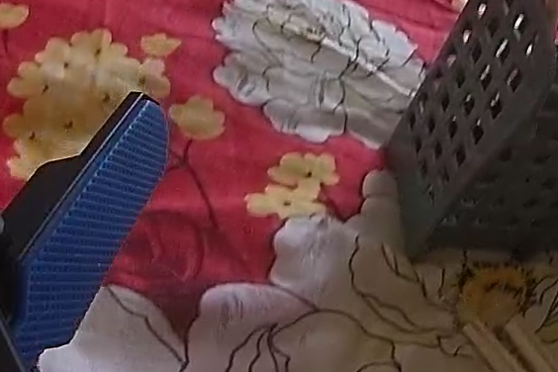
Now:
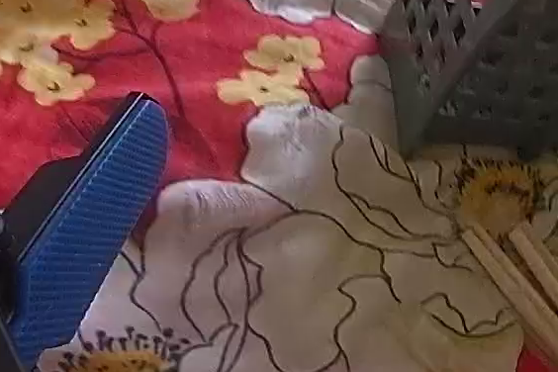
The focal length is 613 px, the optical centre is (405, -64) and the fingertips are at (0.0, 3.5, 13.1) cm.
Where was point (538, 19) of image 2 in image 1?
[530, 146]
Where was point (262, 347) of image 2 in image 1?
out of view
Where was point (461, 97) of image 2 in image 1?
[462, 209]
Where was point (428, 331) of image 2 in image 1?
out of view
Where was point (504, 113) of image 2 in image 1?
[500, 221]
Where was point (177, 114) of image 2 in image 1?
[211, 226]
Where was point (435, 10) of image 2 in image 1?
[439, 134]
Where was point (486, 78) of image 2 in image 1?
[484, 194]
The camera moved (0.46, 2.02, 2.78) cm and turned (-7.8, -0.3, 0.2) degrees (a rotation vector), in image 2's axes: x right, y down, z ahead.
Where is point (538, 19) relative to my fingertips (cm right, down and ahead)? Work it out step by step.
Same point in image 1: (530, 146)
Lens distortion: too large to triangulate
Depth by eye ≈ 18.1 cm
Right of the camera = (x - centre x) * depth / focal length = (538 - 405) * 18.1 / 613 = 3.9 cm
Down from the camera = (y - centre y) * depth / focal length = (19 - (-64)) * 18.1 / 613 = 2.5 cm
From the fingertips = (right, down, depth) - fingertips = (3.9, 2.5, 18.1) - (0.0, 3.5, 13.1) = (3.9, -1.0, 5.0) cm
If I closed now, would that point be between the fingertips? no
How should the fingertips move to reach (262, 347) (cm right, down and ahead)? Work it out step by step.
Same point in image 1: out of view, so can't triangulate
Depth by eye ≈ 13.5 cm
Right of the camera ≈ -3.9 cm
Down from the camera ≈ 11.2 cm
From the fingertips = (right, down, depth) - fingertips = (-3.9, 11.2, 13.5) - (0.0, 3.5, 13.1) = (-3.9, 7.7, 0.4) cm
If I closed now, would that point be between the fingertips? no
